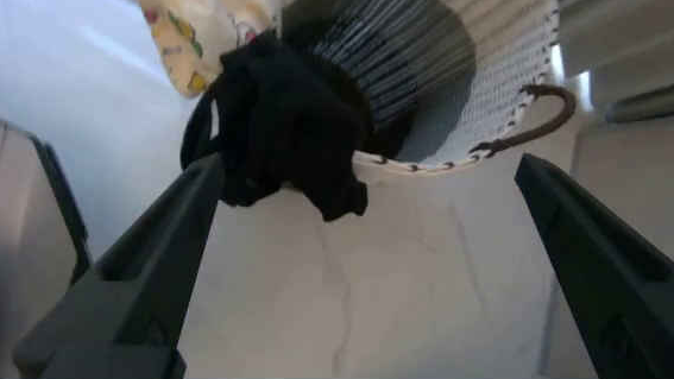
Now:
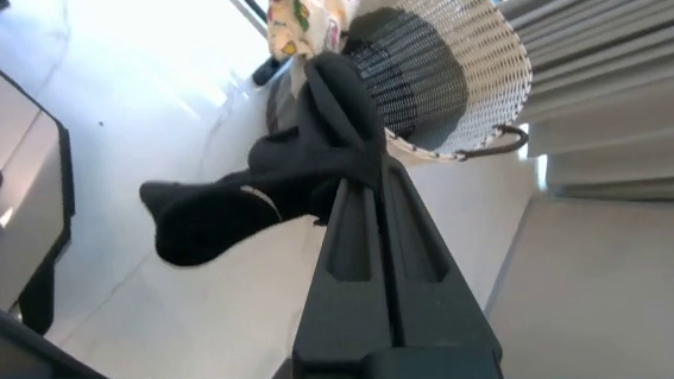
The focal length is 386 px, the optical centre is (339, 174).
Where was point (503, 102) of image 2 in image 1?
[524, 48]
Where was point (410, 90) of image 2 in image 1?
[402, 59]
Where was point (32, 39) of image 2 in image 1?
out of view
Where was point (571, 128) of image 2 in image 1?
[616, 39]
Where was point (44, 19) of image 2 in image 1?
out of view
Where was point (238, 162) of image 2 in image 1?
hidden
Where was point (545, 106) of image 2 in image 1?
[578, 21]
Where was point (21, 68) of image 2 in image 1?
out of view
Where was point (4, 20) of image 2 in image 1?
out of view
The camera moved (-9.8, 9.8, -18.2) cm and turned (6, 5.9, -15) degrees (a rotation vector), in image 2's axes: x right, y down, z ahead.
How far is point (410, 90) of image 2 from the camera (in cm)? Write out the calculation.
Same point in image 1: (402, 59)
Lens distortion: small
With the camera's turn undone = (402, 59) rotated by (-6, -5.9, 15) degrees = (382, 117)
Shift in x = 382 - 410 = -28 px
Pixels from centre = 382 - 339 = 43 px
Depth = (focal length * move right - pixels from centre * move ahead) / shift = (386 * (-9.8) - 43 * (-18.2)) / (-28) = (-3782.8 - (-782.6)) / (-28) = -3000.2 / (-28) = 107.1 cm
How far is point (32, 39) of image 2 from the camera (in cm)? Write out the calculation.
Same point in image 1: out of view, so can't triangulate
Depth ~ 72.8 cm
